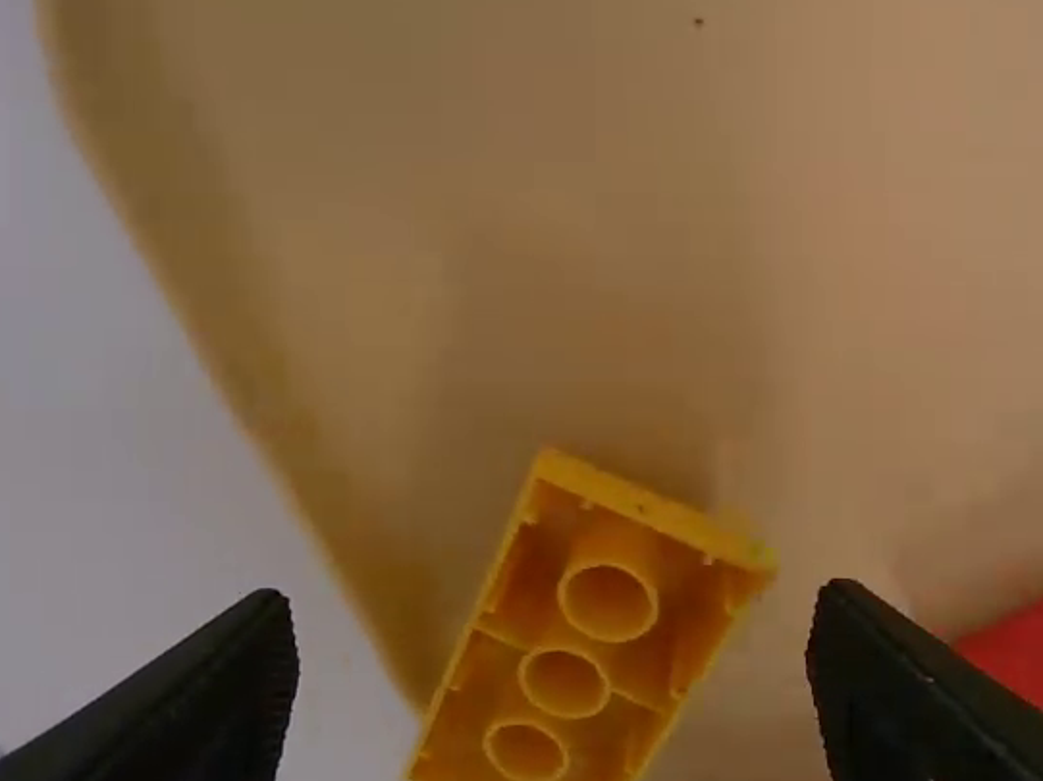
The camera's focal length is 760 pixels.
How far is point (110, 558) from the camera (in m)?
0.155
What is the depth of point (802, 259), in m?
0.101
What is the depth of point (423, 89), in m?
0.104
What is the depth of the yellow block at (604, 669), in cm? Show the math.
Real span ≈ 3.1 cm
Edge pixels: (475, 613), (682, 703)
Span in the image = √((682 − 475)² + (703 − 613)²) = 226 px
Depth = focal length × real span / span in the image = 760 × 3.1 / 226 = 10.4 cm
